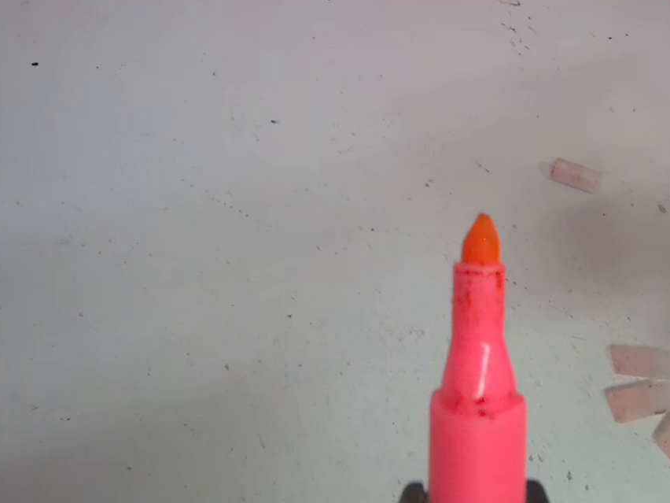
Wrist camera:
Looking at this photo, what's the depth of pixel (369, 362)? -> Around 26.8 cm.
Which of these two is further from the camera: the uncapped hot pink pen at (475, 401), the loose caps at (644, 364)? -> The loose caps.
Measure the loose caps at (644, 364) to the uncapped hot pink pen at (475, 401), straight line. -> Around 25.9 cm.
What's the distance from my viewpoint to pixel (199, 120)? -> Around 35.6 cm.
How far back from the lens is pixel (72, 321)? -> Around 27.2 cm.
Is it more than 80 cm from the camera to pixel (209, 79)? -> Nope.
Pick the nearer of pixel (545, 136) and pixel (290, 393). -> Pixel (290, 393).
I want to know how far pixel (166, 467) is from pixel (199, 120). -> Around 19.8 cm.
